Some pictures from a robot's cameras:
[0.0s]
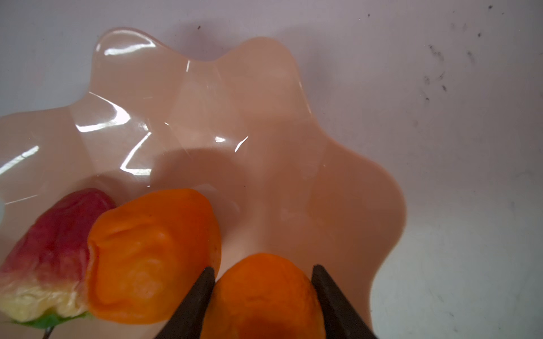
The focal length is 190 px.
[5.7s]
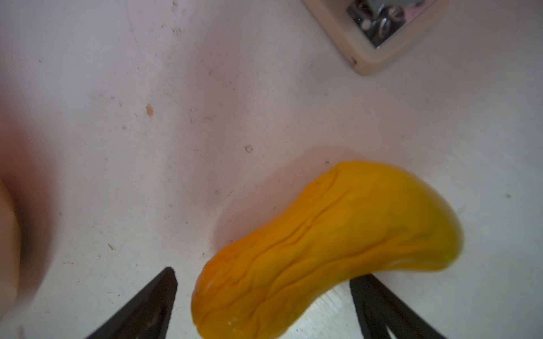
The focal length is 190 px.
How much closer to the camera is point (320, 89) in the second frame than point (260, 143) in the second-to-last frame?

1.6 inches

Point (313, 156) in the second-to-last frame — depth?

4.6 inches

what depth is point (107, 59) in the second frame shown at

5.4 inches

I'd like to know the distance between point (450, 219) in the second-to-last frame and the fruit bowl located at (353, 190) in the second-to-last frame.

4.3 inches

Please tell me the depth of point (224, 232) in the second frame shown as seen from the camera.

4.9 inches

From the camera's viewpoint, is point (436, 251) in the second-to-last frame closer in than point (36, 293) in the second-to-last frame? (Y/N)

N

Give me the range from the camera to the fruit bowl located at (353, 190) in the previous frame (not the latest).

4.0 inches

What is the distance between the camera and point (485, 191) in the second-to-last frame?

5.7 inches

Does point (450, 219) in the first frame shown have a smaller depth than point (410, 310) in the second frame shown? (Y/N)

N

